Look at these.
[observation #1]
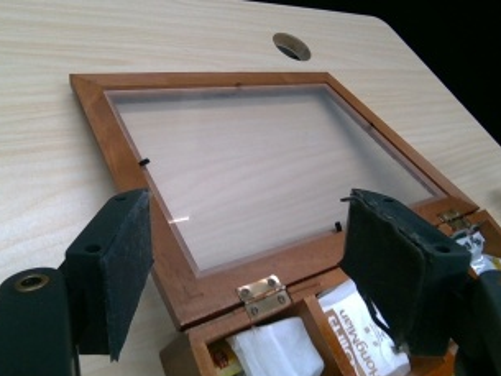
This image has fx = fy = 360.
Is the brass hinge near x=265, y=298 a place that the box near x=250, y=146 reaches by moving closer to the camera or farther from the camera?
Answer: Closer
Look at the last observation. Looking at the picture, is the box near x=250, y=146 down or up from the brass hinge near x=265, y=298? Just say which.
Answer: Up
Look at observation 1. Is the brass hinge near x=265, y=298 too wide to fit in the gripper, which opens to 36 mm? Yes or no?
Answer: No
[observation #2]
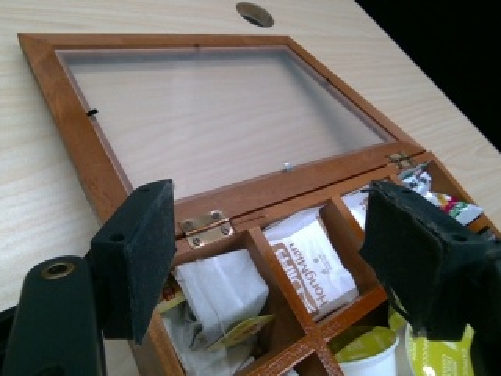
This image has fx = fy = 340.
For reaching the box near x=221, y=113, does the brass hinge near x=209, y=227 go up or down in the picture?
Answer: Up
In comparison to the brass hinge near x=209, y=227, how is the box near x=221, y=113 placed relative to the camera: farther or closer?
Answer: Farther
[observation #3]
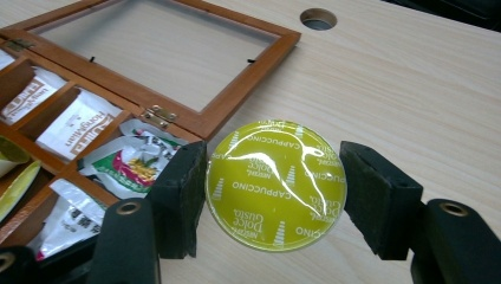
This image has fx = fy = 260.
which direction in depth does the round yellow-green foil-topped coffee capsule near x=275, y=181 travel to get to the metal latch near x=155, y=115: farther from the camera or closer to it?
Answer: Farther
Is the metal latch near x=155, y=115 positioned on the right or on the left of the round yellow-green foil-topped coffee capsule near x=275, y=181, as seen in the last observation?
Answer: Left
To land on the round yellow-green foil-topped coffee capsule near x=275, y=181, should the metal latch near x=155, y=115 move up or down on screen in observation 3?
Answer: Down
